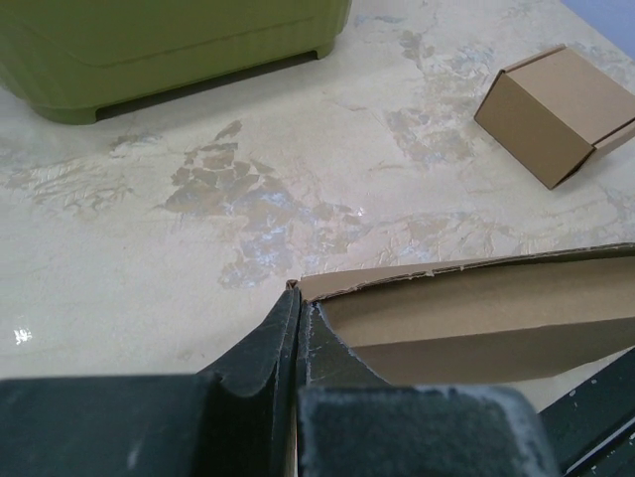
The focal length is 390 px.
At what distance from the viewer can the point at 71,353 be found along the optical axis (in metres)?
0.255

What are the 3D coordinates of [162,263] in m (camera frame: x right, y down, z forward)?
(-0.123, 0.017, 0.293)

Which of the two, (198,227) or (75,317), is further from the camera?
(198,227)

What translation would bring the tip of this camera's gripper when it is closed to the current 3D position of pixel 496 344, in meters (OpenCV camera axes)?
(0.088, 0.023, 0.029)

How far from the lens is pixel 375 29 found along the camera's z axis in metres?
0.475

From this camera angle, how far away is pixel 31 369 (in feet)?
0.811

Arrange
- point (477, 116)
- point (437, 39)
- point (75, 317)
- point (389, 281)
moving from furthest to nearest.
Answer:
point (437, 39)
point (477, 116)
point (75, 317)
point (389, 281)

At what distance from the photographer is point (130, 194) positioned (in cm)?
31.9

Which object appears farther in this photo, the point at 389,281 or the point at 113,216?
the point at 113,216

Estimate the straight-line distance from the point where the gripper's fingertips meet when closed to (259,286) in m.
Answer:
0.151

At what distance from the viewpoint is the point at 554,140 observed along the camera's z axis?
13.84 inches

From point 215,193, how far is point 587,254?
26.7cm

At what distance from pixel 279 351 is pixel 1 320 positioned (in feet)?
0.883

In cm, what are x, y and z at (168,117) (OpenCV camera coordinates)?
(-14.8, -11.7, 36.5)

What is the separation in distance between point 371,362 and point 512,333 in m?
0.062

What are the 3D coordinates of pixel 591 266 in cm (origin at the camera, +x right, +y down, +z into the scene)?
(12.6, 1.2, 17.9)

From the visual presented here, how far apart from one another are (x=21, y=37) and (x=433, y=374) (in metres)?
0.343

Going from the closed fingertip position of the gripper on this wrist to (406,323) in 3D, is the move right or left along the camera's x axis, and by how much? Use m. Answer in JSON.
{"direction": "right", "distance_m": 0.041}

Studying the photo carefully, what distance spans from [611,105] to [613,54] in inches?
9.17

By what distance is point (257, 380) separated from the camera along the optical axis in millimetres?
73

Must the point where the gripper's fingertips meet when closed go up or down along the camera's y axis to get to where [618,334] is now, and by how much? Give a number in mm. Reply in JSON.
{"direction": "down", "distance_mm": 23}

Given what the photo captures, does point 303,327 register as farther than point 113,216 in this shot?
No

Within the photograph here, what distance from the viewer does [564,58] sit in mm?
387

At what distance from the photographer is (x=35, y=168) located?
0.321 meters

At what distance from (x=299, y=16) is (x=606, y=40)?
453 millimetres

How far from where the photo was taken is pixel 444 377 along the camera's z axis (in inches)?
8.45

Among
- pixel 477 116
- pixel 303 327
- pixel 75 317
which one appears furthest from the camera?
pixel 477 116
